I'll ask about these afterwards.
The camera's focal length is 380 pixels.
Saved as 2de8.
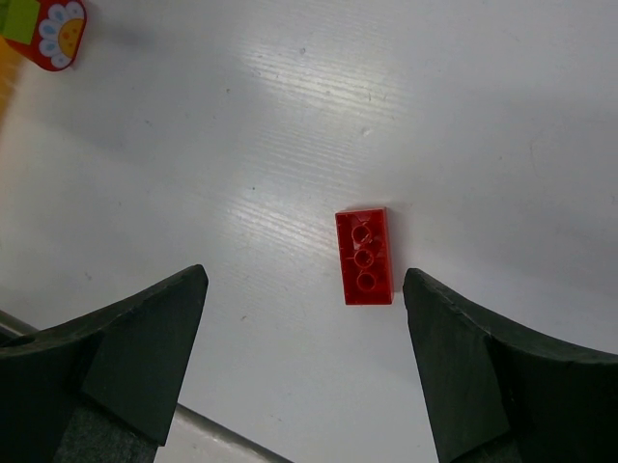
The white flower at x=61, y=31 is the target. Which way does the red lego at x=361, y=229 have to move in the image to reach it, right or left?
Left
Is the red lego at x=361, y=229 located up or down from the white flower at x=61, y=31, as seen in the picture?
Down
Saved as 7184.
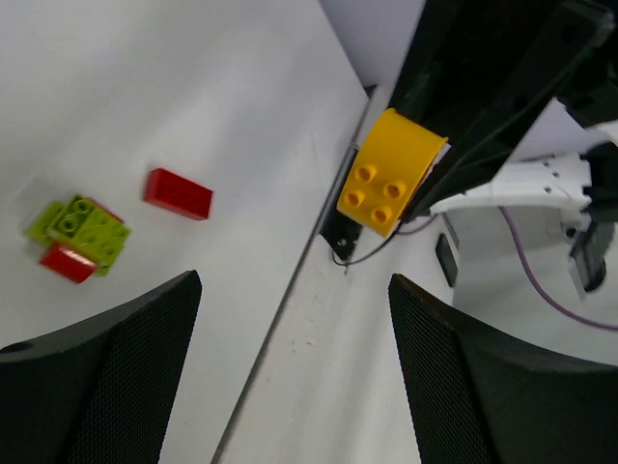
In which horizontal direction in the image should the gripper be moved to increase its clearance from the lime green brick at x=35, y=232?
Right
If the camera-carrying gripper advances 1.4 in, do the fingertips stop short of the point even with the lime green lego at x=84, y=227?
Yes
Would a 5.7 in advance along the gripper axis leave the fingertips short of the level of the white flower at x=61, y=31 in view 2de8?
Yes
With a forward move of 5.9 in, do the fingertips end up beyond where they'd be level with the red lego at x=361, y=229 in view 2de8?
Yes
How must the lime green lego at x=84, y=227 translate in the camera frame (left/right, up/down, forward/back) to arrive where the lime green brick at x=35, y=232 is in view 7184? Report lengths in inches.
Left: 1.8 in, down: 0.1 in and forward: 0.5 in
